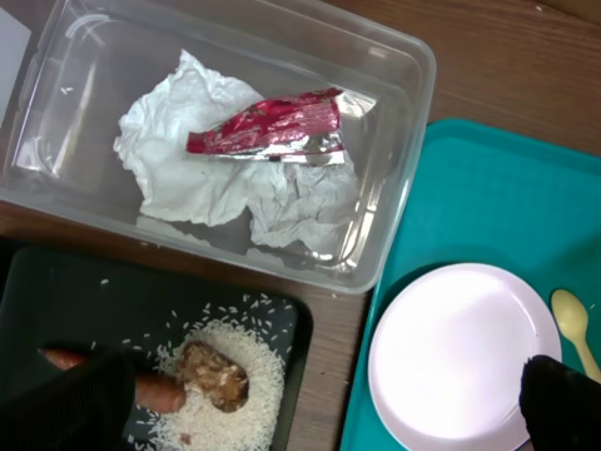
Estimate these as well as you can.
Prompt: Depth to pixel 68,157, please. (Unit: centimeters) Roughly is fine.
Response: 36 centimeters

Prompt: What is the depth value of pixel 87,244 in centimeters? Roughly is fine.
Response: 37 centimeters

Prompt: Pixel 279,258 — depth in centimeters? Roughly is fine.
Response: 36 centimeters

Prompt: Report the depth value at pixel 163,290. (Unit: centimeters) Roughly is fine.
Response: 37 centimeters

